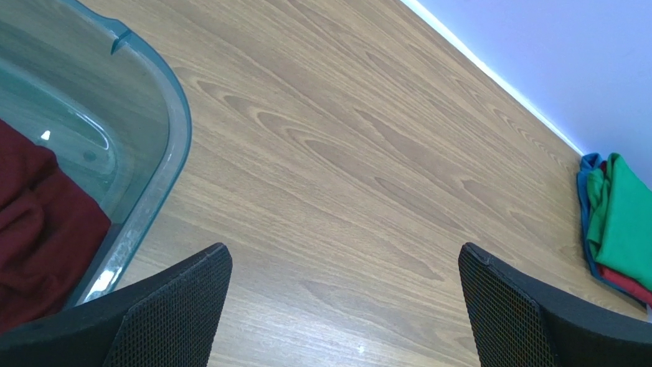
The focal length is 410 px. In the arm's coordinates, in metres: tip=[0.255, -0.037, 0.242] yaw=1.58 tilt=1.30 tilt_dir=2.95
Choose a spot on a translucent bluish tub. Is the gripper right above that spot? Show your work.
Translucent bluish tub: pixel (60, 70)
Spot straight below the gripper: (188, 309)
Offset right in the image ≈ -0.122 m
Offset up in the image ≈ 0.165 m
Image right, in the arm's axes = (cos(yaw), sin(yaw)) = (cos(1.58), sin(1.58)) = (-0.009, 1.000)
Image up, in the arm's axes = (-sin(yaw), cos(yaw)) = (-1.000, -0.009)
Move = offset right * image right + offset up * image up = -0.122 * (-0.009, 1.000) + 0.165 * (-1.000, -0.009) = (-0.164, -0.123) m
New position = tip + move = (0.255, -0.037) + (-0.164, -0.123) = (0.091, -0.160) m
Distance to move = sqrt((-0.164)^2 + (-0.123)^2) = 0.205 m
Lined up (within 0.02 m)? 0.205 >= 0.02, so no
